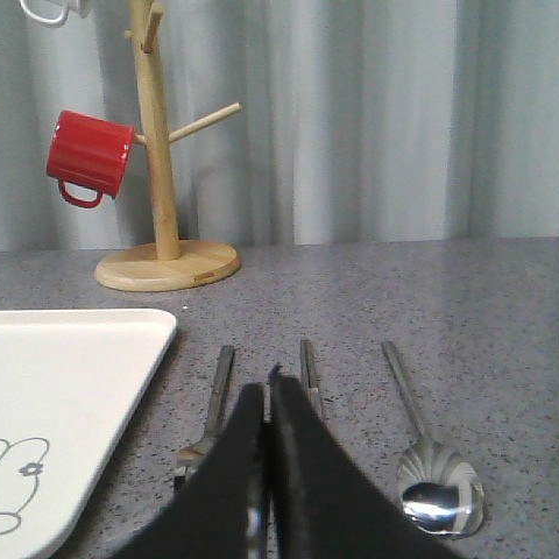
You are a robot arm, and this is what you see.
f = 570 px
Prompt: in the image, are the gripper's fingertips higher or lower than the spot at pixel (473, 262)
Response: In the image, the gripper's fingertips appear lower than the spot at pixel (473, 262).

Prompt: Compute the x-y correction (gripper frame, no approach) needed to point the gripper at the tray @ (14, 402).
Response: The alignment correction needed for the tray @ (14, 402) in the gripper frame is 15.6 centimeters left and 13.2 centimeters down.

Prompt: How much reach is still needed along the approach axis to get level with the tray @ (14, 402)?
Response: About 20.4 centimeters.

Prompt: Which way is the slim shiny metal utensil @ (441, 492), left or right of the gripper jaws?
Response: Easy: right.

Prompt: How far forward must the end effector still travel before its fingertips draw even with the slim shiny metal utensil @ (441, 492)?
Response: 10.4 centimeters or so.

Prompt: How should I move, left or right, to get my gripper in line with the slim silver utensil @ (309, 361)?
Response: Right, judging by the image.

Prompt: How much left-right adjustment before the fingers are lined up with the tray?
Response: About 15.6 centimeters left.

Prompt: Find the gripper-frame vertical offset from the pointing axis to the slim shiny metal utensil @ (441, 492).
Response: It's 11.0 centimeters down.

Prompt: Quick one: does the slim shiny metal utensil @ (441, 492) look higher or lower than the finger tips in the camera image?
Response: In the camera image, the slim shiny metal utensil @ (441, 492) appears lower than the finger tips.

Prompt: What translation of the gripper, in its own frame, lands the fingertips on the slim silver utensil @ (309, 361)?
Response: Move 2.8 centimeters right, 12.7 centimeters down and 24.6 centimeters forward.

